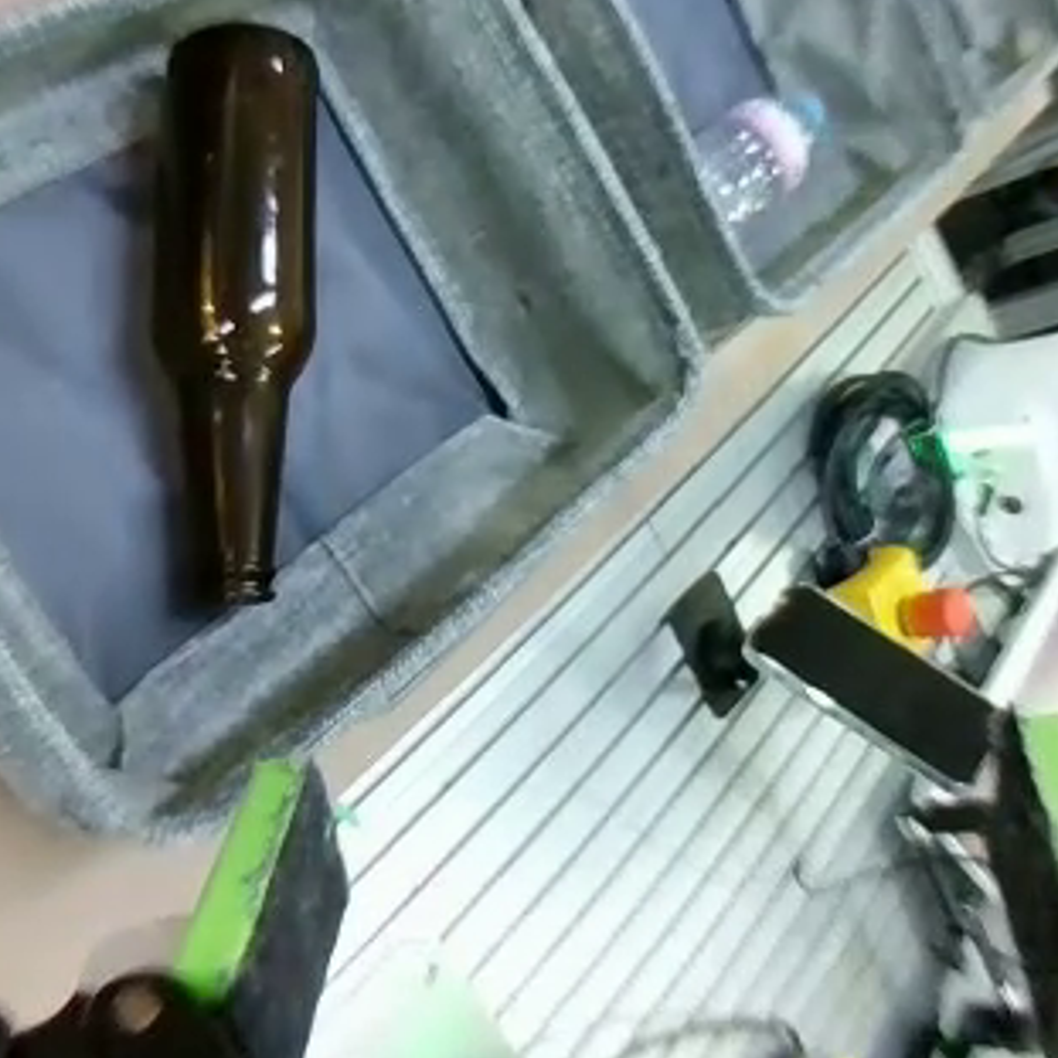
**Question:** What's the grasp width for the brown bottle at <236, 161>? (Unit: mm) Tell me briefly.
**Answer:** 53mm, roughly.

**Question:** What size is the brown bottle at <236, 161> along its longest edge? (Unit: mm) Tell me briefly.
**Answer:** Around 196mm, longest side.

